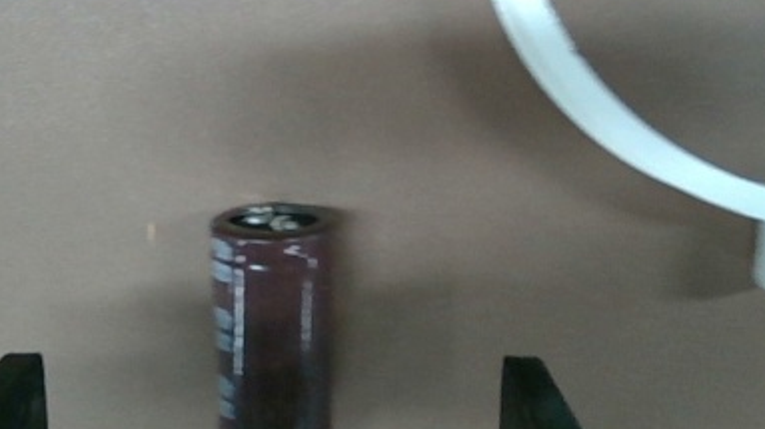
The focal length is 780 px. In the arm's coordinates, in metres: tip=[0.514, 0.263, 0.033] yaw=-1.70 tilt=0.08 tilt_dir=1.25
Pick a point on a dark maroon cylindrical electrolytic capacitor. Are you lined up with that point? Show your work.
Dark maroon cylindrical electrolytic capacitor: at (272, 348)
Going straight down, the gripper lands at: (283, 369)
Error right in the image: about -0.002 m
Error up in the image: about 0.006 m
Image right, in the arm's axes = (cos(yaw), sin(yaw)) = (cos(-1.70), sin(-1.70)) = (-0.129, -0.992)
Image up, in the arm's axes = (-sin(yaw), cos(yaw)) = (0.992, -0.129)
Move = error right * image right + error up * image up = -0.002 * (-0.129, -0.992) + 0.006 * (0.992, -0.129) = (0.006, 0.001) m
New position = tip + move = (0.514, 0.263) + (0.006, 0.001) = (0.520, 0.264) m
Distance to move = sqrt(0.006^2 + 0.001^2) = 0.006 m
Lined up (within 0.02 m)? 0.006 < 0.02, so yes
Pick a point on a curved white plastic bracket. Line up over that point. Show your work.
Curved white plastic bracket: at (532, 26)
Going straight down, the gripper lands at: (283, 369)
Error right in the image: about 0.056 m
Error up in the image: about 0.079 m
Image right, in the arm's axes = (cos(yaw), sin(yaw)) = (cos(-1.70), sin(-1.70)) = (-0.129, -0.992)
Image up, in the arm's axes = (-sin(yaw), cos(yaw)) = (0.992, -0.129)
Move = error right * image right + error up * image up = 0.056 * (-0.129, -0.992) + 0.079 * (0.992, -0.129) = (0.071, -0.066) m
New position = tip + move = (0.514, 0.263) + (0.071, -0.066) = (0.585, 0.197) m
Distance to move = sqrt(0.071^2 + (-0.066)^2) = 0.097 m
Already lined up (within 0.02 m)? 0.097 >= 0.02, so no
